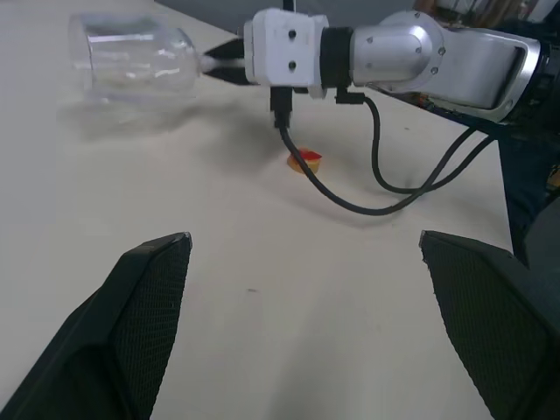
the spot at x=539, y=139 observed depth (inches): 11.0
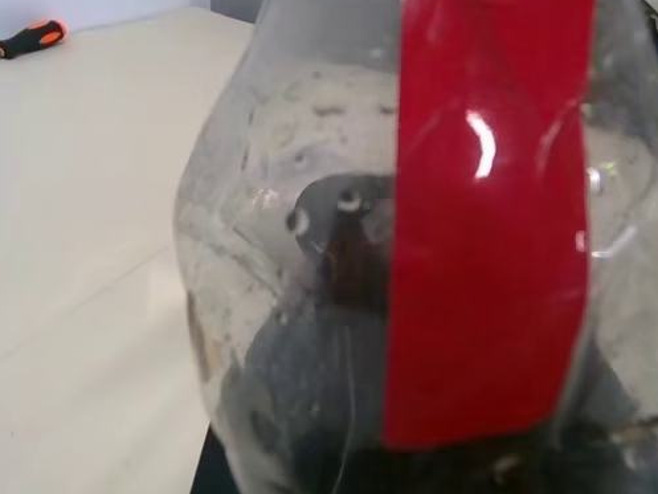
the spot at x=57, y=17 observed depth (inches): 26.4
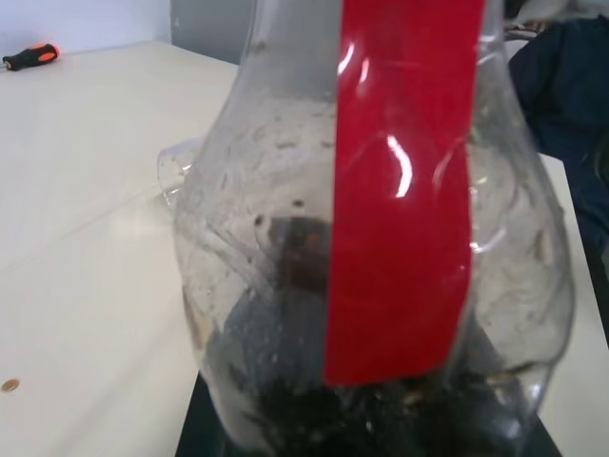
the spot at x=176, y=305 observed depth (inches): 9.7
